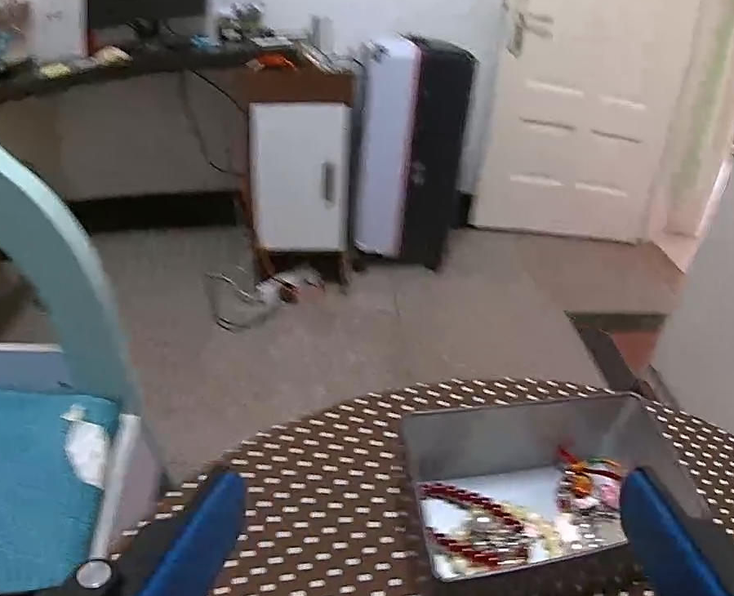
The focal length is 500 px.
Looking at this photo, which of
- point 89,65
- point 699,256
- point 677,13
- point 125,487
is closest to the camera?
point 125,487

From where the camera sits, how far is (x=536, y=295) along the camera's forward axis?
175.0 centimetres

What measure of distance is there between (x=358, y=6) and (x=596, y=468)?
188.0 centimetres

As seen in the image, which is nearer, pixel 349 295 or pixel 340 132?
pixel 340 132

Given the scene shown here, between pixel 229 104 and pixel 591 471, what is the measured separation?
6.502ft

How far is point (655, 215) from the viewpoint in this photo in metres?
2.119

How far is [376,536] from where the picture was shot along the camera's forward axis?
0.858 feet

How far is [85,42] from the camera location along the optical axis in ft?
5.173

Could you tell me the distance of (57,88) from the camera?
1.318m

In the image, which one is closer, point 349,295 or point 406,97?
point 406,97

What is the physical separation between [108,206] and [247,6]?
43.33 inches

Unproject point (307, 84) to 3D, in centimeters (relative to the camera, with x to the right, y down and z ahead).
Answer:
(-17.5, -58.4, 128.5)

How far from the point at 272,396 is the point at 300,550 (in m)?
1.075

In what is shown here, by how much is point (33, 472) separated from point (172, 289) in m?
1.180

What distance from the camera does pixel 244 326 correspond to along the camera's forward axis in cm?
153.3

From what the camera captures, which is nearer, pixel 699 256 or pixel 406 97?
pixel 699 256

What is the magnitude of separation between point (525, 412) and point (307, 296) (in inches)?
56.81

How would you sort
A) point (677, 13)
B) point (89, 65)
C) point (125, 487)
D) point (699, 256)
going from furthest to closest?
point (677, 13) > point (89, 65) > point (699, 256) > point (125, 487)

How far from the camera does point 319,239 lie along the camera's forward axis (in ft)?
5.190

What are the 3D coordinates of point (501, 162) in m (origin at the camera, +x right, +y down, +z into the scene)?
(0.548, -0.571, 1.986)

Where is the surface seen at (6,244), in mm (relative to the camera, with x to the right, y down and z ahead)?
(-470, -77, 523)

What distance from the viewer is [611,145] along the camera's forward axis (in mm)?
1920

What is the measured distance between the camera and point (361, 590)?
0.234 metres
